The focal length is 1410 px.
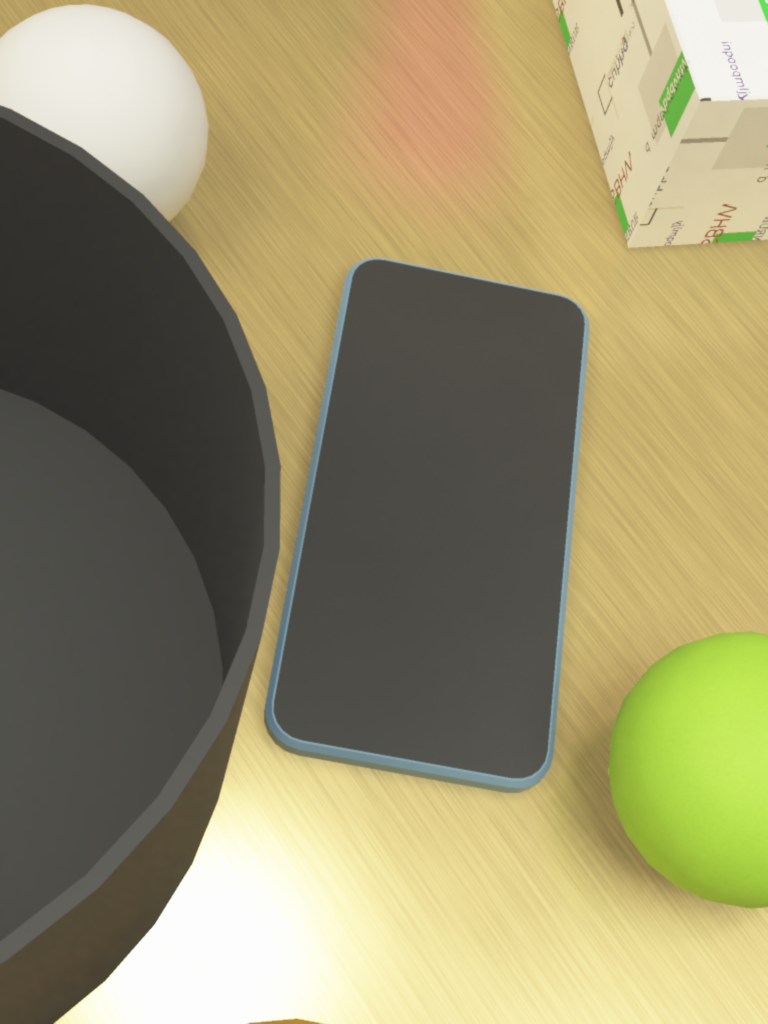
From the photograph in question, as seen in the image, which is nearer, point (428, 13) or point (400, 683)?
point (400, 683)

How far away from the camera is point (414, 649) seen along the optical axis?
0.371 m

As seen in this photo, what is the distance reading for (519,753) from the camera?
0.362 m

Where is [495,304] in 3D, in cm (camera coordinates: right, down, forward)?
(3.4, -6.2, 42.4)

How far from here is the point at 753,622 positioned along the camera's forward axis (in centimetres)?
39.8

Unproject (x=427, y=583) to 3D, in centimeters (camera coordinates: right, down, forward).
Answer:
(1.2, 1.9, 38.0)

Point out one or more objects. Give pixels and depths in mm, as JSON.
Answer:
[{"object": "ball", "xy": [111, 96], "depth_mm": 368}]

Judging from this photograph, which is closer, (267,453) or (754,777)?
(267,453)

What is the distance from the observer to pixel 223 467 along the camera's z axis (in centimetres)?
31.5

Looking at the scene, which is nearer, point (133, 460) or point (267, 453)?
point (267, 453)

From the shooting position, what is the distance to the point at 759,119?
0.404m

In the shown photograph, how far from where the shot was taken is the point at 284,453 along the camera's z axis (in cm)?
40.0

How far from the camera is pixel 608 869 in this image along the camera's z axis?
0.360m

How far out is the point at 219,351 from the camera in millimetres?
290

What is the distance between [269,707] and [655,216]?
198mm

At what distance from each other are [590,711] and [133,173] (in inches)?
7.44

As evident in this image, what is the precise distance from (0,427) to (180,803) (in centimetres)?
17.4

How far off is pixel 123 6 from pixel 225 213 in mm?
90
